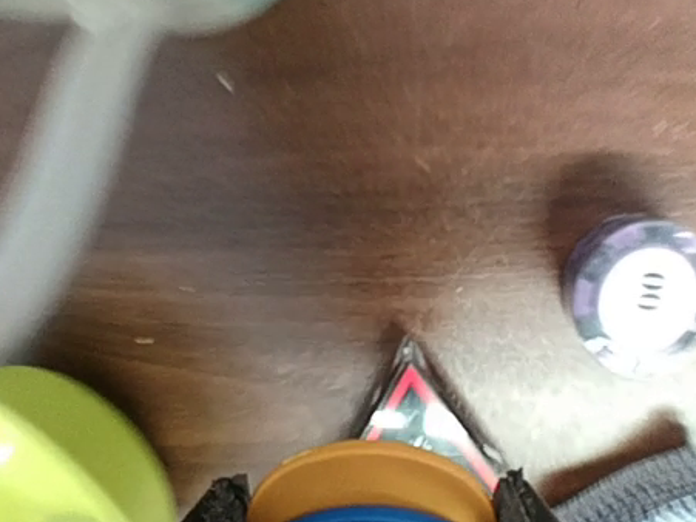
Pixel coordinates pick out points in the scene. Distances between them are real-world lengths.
direct distance the point at <493, 199>–the point at <127, 42>: 0.12 metres.
direct distance the point at <375, 521>–the point at <672, 348>: 0.09 metres.
direct distance the point at <147, 155>–the point at <459, 22>: 0.10 metres.
extra depth of the point at <127, 42> over the point at <672, 348>: 0.02 metres.
the point at <493, 199> observed depth: 0.13 metres.
